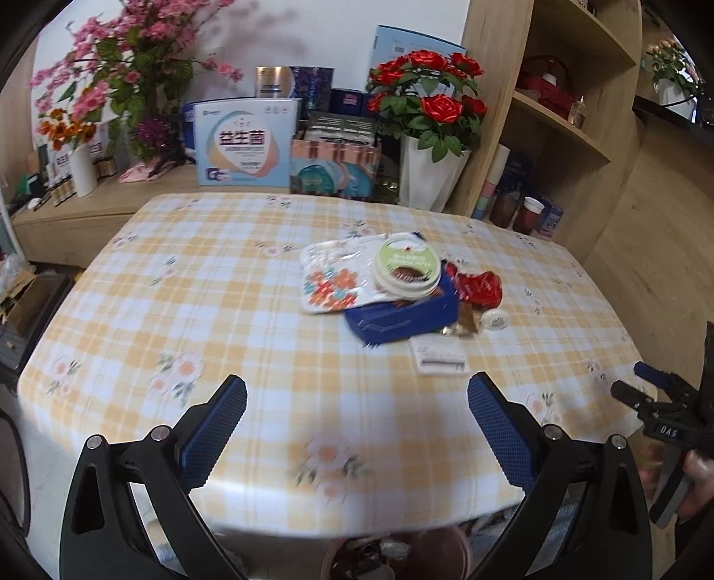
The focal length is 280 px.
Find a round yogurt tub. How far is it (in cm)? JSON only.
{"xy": [405, 267], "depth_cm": 31.9}
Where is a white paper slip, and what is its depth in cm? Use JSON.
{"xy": [437, 355], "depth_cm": 30.1}
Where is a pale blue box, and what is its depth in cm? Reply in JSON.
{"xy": [244, 138], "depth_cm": 55.7}
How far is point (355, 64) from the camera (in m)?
0.631
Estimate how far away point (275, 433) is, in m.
0.225
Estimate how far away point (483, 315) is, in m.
0.351
